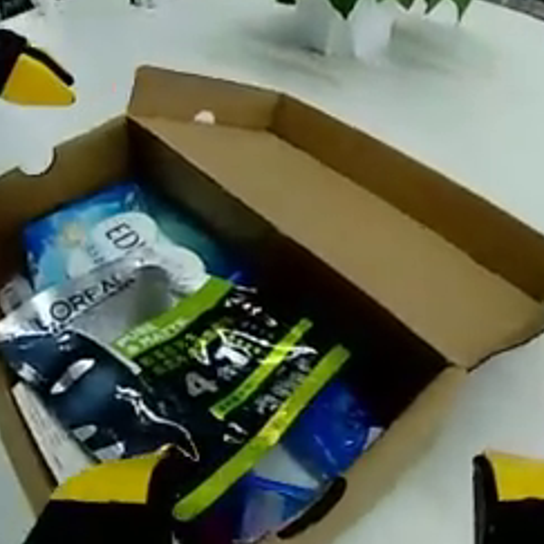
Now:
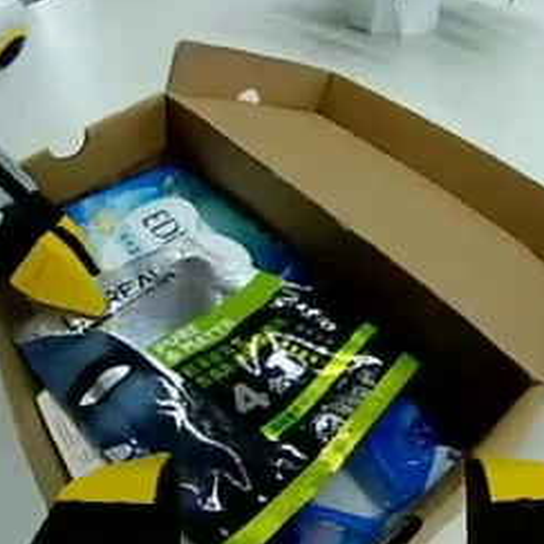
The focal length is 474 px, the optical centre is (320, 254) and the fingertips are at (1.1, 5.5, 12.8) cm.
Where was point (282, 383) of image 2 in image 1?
[228, 371]
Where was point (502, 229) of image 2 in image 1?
[439, 235]
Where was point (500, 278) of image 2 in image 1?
[428, 278]
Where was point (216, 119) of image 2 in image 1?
[173, 140]
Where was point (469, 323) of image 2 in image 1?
[394, 317]
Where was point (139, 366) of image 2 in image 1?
[103, 358]
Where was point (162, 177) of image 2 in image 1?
[124, 194]
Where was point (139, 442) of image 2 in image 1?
[103, 423]
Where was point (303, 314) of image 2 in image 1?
[248, 312]
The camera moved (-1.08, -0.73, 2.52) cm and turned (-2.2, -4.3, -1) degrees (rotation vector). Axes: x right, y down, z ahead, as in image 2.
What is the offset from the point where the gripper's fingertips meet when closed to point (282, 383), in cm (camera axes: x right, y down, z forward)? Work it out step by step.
In image 1: (228, 371)
Lens distortion: small
With the camera's turn undone = (228, 371) rotated by (2.2, 4.3, 1) degrees = (263, 349)
Disparity in y = 349 − 383 = -34 px
Pixels from centre = 349 − 254 = 95 px
Depth = (focal length × move down − pixels from centre × move ahead) / disparity = (474 × (-0.73) − 95 × 2.52) / (-34) = (-346.02 − 239.4) / (-34) = -585.42 / (-34) = 17.2 cm
Right of the camera = (x − centre x) × depth / focal length = (282 − 320) × 17.2 / 474 = -1.4 cm
Down from the camera = (y − centre y) × depth / focal length = (383 − 254) × 17.2 / 474 = 4.7 cm
Offset = (right, down, depth) − fingertips = (-1.4, 4.7, 17.2) − (1.1, 5.5, 12.8) = (-2.5, -0.8, 4.4) cm
Would the fingertips close on that exact spot? no
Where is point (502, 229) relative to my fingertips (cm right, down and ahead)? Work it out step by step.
In image 1: (439, 235)
Lens distortion: too large to triangulate
Depth ≈ 29.4 cm
Right of the camera ≈ 11.9 cm
Down from the camera ≈ -1.6 cm
Offset = (right, down, depth) − fingertips = (11.9, -1.6, 29.4) − (1.1, 5.5, 12.8) = (10.8, -7.1, 16.6) cm
Would the fingertips close on that exact spot? no
